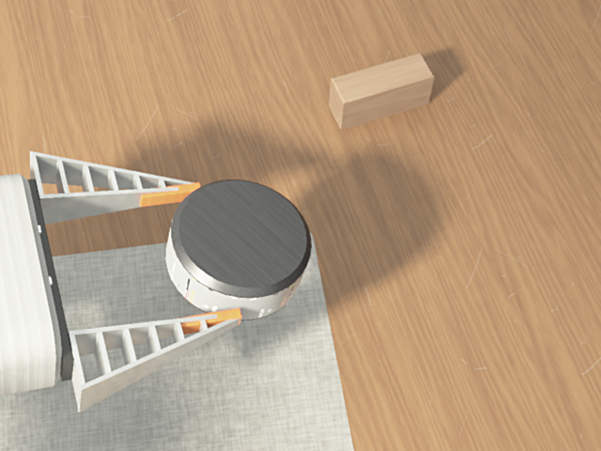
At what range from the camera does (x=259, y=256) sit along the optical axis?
1.913ft

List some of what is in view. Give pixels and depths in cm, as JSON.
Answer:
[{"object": "block", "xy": [380, 91], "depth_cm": 75.9}]

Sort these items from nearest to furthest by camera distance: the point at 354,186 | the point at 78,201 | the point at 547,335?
the point at 78,201, the point at 547,335, the point at 354,186

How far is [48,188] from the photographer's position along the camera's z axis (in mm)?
748

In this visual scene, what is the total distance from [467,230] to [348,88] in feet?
0.459

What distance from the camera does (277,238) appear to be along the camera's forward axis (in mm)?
594

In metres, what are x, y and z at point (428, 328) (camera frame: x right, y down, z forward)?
(0.090, 0.072, 0.697)

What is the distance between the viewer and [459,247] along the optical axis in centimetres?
73.1

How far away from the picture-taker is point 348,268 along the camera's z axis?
72.0 centimetres

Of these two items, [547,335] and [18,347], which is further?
[547,335]

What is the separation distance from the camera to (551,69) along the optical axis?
82.0cm

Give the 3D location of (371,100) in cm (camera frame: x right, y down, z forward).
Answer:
(5.4, -9.6, 76.2)

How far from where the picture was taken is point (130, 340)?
21.31 inches

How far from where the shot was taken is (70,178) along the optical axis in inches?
24.10

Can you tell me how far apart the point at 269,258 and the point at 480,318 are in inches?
7.56

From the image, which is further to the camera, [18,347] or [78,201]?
[78,201]

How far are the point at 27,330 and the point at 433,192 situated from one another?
35.2 centimetres

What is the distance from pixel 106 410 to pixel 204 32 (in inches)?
13.16
